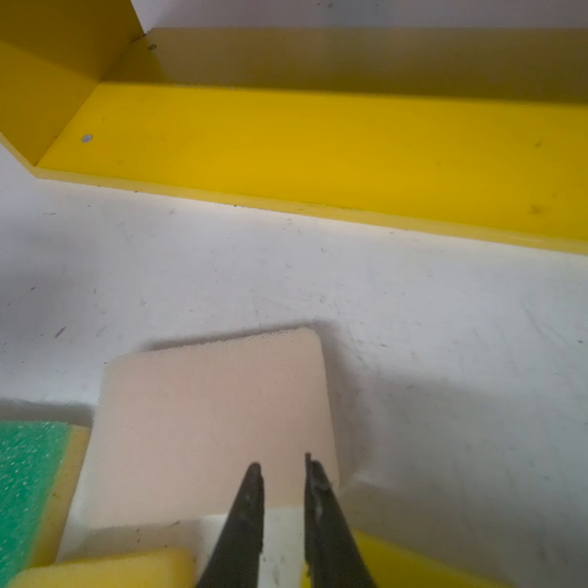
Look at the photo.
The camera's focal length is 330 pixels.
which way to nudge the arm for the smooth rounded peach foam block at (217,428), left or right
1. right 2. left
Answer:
2. left
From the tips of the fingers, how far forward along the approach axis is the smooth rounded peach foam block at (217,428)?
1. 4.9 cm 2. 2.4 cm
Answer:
1. 4.9 cm
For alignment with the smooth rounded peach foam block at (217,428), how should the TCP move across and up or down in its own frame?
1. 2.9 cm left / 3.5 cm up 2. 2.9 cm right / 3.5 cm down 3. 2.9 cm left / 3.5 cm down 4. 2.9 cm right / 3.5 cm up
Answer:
3. 2.9 cm left / 3.5 cm down
